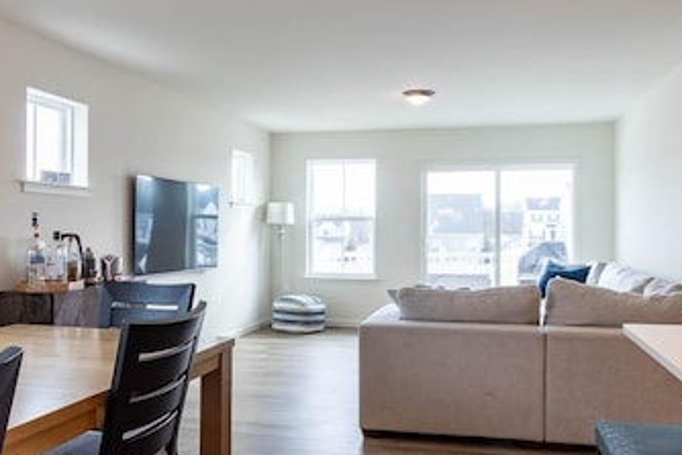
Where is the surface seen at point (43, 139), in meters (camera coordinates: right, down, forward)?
(-1.96, -0.58, 4.05)

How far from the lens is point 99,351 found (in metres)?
2.25

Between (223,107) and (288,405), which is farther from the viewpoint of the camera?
(223,107)

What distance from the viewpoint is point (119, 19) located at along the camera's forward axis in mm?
3524

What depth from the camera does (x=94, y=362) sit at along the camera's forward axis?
2100 mm

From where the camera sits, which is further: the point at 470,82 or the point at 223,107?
the point at 223,107

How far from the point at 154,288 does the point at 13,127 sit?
1.60m

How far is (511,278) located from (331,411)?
3.83 meters

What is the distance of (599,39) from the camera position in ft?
12.9

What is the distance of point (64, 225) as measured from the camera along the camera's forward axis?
407cm

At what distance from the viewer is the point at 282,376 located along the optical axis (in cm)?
494

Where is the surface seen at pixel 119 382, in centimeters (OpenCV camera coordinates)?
(-61, 43, 170)

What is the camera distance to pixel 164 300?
9.17 feet

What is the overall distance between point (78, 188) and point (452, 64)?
2748mm

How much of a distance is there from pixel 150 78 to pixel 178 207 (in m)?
1.10

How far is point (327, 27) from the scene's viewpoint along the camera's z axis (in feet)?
12.0

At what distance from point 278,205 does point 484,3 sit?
452cm

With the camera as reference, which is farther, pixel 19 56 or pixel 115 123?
pixel 115 123

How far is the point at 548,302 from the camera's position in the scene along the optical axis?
356 centimetres

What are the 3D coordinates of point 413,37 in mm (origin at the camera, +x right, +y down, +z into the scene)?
(451, -1187, 3851)

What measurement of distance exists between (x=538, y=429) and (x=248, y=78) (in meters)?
3.31

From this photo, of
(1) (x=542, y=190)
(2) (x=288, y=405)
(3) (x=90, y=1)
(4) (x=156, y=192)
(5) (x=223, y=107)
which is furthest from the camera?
(1) (x=542, y=190)

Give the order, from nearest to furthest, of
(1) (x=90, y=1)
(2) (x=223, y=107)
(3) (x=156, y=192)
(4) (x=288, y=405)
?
(1) (x=90, y=1)
(4) (x=288, y=405)
(3) (x=156, y=192)
(2) (x=223, y=107)
